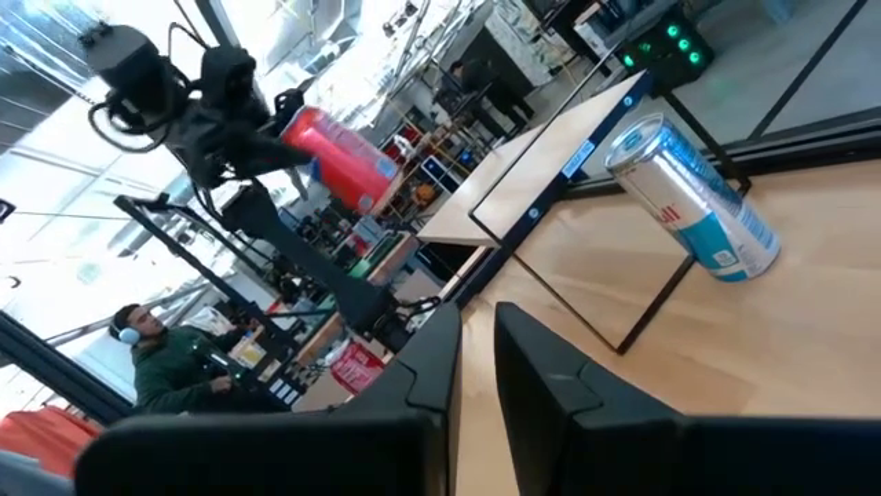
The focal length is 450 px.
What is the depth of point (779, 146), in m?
0.387
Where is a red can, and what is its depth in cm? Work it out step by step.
Location: (355, 172)
Opposite edges: (290, 121), (389, 198)
Apparent size = √((389 − 290)² + (198 − 121)²) = 125 px
Actual size ≈ 12.7 cm
Distance = focal length × actual size / apparent size = 450 × 12.7 / 125 = 45.7 cm
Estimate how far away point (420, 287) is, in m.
2.093
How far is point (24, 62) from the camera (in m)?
2.092
